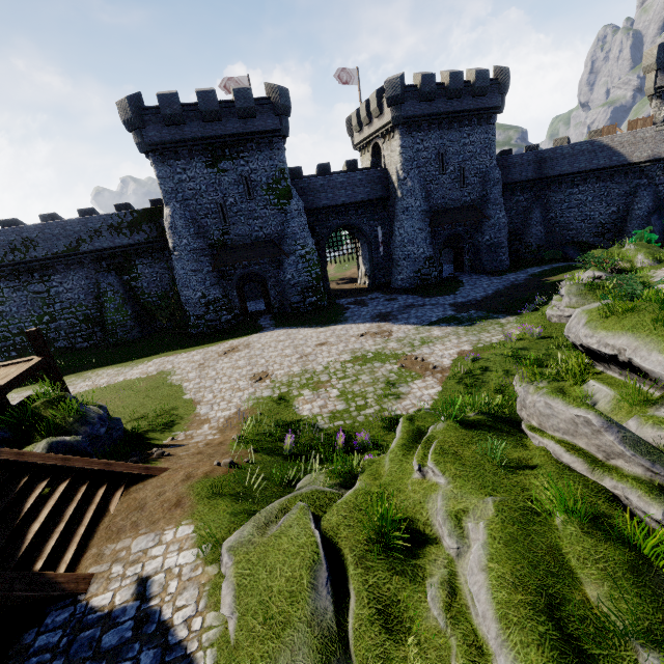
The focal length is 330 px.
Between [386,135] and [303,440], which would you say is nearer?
[303,440]

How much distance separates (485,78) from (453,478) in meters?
34.3

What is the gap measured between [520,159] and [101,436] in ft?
132

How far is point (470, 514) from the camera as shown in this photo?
5.07m

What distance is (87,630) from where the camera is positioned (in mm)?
5070

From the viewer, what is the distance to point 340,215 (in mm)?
32188

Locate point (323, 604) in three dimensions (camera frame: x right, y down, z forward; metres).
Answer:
(-0.12, 3.74, 4.56)

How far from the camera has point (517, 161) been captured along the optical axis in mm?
33344

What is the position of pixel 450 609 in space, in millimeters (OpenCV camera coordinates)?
(1543, 3605, 4312)

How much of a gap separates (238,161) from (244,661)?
28.3 meters

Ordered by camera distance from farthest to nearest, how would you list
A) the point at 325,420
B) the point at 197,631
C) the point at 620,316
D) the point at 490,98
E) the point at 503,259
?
the point at 503,259 > the point at 490,98 > the point at 325,420 > the point at 620,316 > the point at 197,631

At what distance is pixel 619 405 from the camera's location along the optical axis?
300 inches

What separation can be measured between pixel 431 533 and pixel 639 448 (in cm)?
367

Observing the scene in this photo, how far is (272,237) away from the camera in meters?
28.0

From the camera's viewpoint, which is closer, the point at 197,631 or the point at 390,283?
the point at 197,631

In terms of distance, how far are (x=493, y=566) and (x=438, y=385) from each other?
10095mm

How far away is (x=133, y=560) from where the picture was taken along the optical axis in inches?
241

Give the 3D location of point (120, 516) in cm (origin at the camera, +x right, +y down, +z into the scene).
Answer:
(-460, 401, 723)

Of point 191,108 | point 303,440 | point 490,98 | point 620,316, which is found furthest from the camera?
point 490,98

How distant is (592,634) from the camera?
3473 millimetres

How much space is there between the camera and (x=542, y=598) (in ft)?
12.2

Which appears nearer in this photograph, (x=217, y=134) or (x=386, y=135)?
(x=217, y=134)

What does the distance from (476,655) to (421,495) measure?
2195 mm
